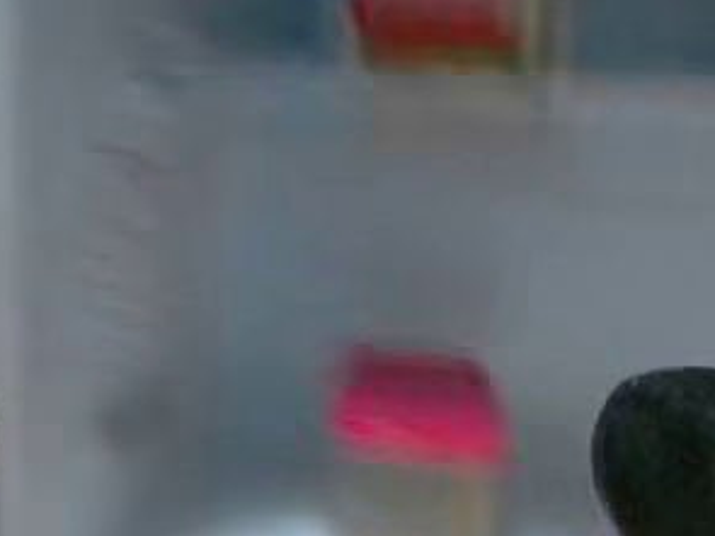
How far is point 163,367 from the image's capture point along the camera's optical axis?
42.9 centimetres

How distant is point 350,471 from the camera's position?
0.402 meters

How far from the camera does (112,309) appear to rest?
0.369 m

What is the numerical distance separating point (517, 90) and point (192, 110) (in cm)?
13.5

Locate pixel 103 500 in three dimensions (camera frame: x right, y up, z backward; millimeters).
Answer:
(-102, -93, -377)

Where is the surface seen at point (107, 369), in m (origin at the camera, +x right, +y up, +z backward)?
(-0.098, -0.040, -0.373)

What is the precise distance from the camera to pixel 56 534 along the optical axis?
34.9 cm

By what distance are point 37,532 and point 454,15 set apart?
246 millimetres

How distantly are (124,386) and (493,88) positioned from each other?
0.186 meters

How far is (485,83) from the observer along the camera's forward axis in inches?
15.21

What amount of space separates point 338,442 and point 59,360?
0.402 feet

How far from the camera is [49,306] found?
327 mm

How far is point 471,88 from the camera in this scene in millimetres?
388

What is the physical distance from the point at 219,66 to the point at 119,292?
12.3cm

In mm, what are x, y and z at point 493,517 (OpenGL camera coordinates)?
(57, -106, -421)

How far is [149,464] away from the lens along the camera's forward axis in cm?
41.9

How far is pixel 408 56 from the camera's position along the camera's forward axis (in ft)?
1.273

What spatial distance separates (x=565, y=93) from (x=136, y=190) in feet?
0.603
